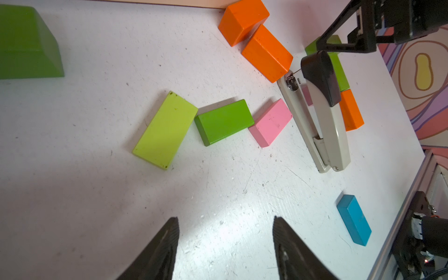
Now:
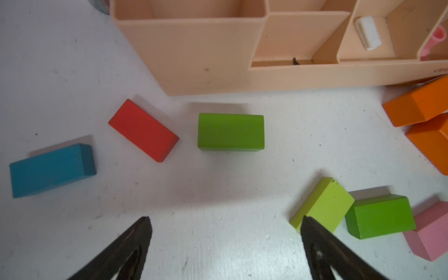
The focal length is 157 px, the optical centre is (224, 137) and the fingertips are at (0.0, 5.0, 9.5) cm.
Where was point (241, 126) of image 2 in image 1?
out of view
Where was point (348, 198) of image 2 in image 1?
[191, 108]
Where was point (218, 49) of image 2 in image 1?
out of view
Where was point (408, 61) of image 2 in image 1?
out of view
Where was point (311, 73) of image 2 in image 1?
out of view
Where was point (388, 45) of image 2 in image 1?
out of view
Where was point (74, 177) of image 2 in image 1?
out of view
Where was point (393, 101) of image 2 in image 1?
[222, 20]
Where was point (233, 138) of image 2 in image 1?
out of view
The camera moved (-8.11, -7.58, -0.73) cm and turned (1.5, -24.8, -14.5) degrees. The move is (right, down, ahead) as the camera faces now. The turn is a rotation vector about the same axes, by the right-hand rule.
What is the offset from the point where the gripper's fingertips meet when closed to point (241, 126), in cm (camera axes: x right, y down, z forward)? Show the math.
Match in image 1: out of view, so can't triangulate
Depth ≈ 14.1 cm
Right of the camera = (x - centre x) · depth / focal length = (241 - 224) · 14.1 / 157 = 1.5 cm
Down from the camera = (y - centre y) · depth / focal length = (126 - 137) · 14.1 / 157 = -1.0 cm
Offset = (right, down, depth) - fingertips = (1.5, -1.0, 14.1) - (0.0, 5.0, 9.5) = (1.5, -6.0, 4.6) cm
Would the fingertips close on that exact spot? no
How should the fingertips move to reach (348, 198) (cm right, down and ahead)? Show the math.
Match in image 1: (191, 108)
Lens distortion: small
Corrected for the turn = (191, 108) rotated by (-1.5, 24.8, 14.5) degrees = (267, 113)
Parallax in y = 113 - 198 = -85 px
Pixels from centre = 113 - 137 = -24 px
Depth = (focal length · move down - pixels from centre · move ahead) / parallax = (157 · (-7.58) - (-24) · (-0.73)) / (-85) = (-1190.06 - 17.52) / (-85) = -1207.58 / (-85) = 14.2 cm
Right of the camera ≈ 11.2 cm
Down from the camera ≈ 5.1 cm
Offset = (right, down, depth) - fingertips = (11.2, 5.1, 14.2) - (0.0, 5.0, 9.5) = (11.2, 0.1, 4.7) cm
Would the fingertips close on that exact spot? no
